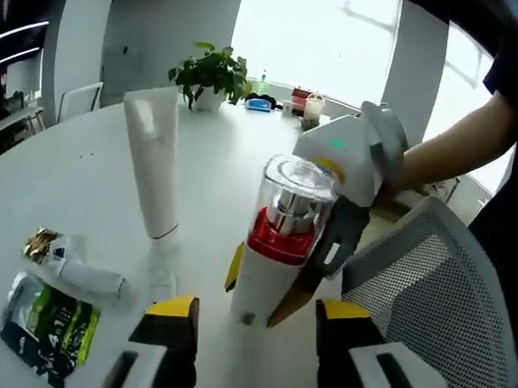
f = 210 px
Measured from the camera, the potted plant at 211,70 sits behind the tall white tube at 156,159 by 59 cm.
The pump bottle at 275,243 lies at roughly 10 cm from the camera.
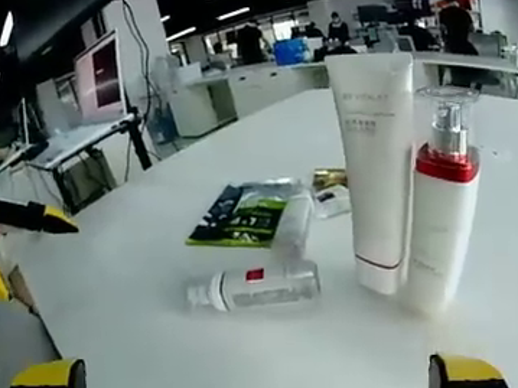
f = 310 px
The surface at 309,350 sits 20 cm from the camera.
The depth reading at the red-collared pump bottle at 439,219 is 16 cm.
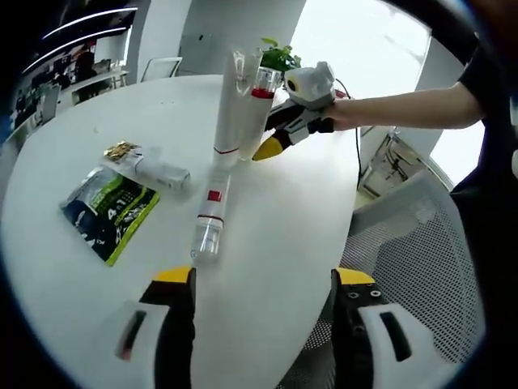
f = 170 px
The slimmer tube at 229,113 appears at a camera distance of 21 cm.
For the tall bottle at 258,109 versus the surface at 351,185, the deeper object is the surface at 351,185.
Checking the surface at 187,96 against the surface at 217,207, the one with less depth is the surface at 217,207.
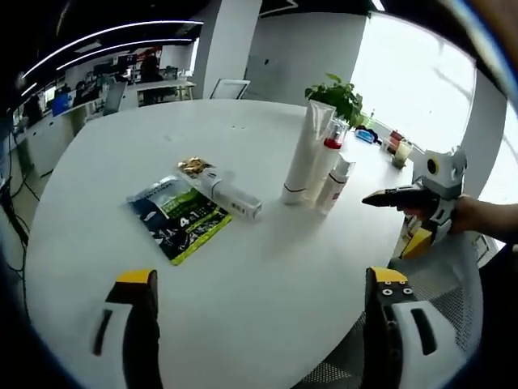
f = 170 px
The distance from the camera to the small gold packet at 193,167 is 35 cm.
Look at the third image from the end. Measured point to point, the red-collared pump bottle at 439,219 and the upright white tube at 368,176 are 6 cm apart.
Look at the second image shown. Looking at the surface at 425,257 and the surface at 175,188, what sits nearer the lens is the surface at 425,257.
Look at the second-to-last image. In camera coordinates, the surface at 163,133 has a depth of 31 cm.
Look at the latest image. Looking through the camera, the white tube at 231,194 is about 27 cm away.
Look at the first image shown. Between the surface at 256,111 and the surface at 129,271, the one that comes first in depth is the surface at 129,271.
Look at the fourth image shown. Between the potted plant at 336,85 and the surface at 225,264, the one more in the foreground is the surface at 225,264.
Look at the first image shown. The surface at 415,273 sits 18 cm from the camera.
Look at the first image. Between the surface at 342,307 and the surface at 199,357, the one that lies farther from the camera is the surface at 199,357.
